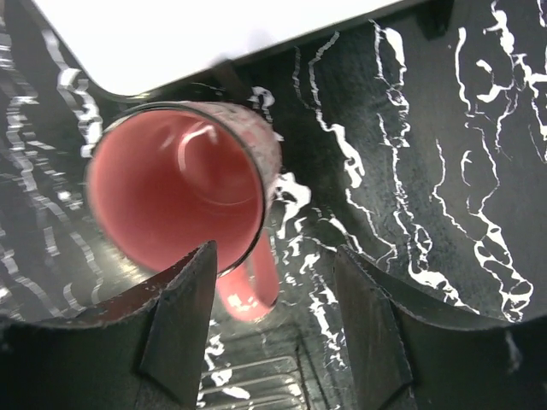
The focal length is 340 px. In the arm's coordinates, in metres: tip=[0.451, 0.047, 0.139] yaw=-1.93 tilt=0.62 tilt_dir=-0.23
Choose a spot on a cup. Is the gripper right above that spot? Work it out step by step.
Cup: pixel (181, 177)
Spot straight below the gripper: (289, 192)
Offset right in the image ≈ -0.083 m
Offset up in the image ≈ 0.015 m
Image right, in the arm's axes = (cos(yaw), sin(yaw)) = (cos(-1.93), sin(-1.93)) = (-0.352, -0.936)
Image up, in the arm's axes = (-sin(yaw), cos(yaw)) = (0.936, -0.352)
Move = offset right × image right + offset up × image up = -0.083 × (-0.352, -0.936) + 0.015 × (0.936, -0.352) = (0.043, 0.072) m
Goal = tip + move = (0.451, 0.047) + (0.043, 0.072) = (0.494, 0.119) m
Distance to move = √(0.043² + 0.072²) = 0.084 m
Lined up (within 0.02 m)? 0.084 ≥ 0.02, so no
